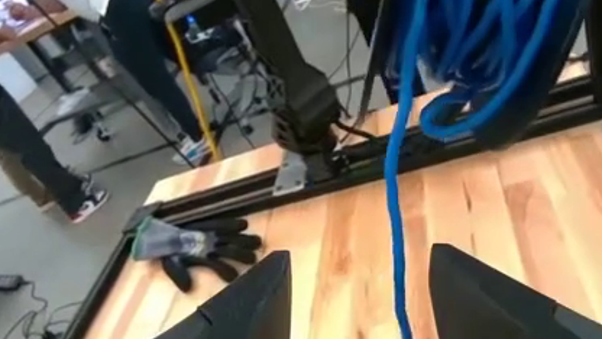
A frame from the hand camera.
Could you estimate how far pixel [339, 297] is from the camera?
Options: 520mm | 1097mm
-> 520mm
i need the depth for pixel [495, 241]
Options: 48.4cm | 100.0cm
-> 48.4cm
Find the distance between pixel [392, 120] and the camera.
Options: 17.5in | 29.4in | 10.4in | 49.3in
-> 29.4in
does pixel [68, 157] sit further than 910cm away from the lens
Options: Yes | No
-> No
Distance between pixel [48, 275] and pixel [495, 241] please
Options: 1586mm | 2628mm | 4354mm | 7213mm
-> 2628mm
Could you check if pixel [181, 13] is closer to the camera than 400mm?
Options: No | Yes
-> No
